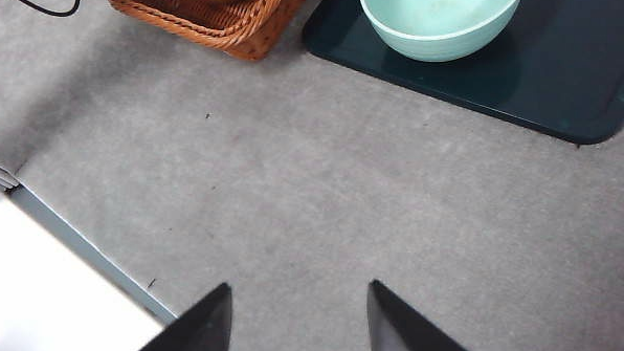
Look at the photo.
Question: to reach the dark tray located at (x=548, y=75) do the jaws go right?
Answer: yes

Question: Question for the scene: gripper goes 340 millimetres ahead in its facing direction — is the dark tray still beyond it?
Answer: no

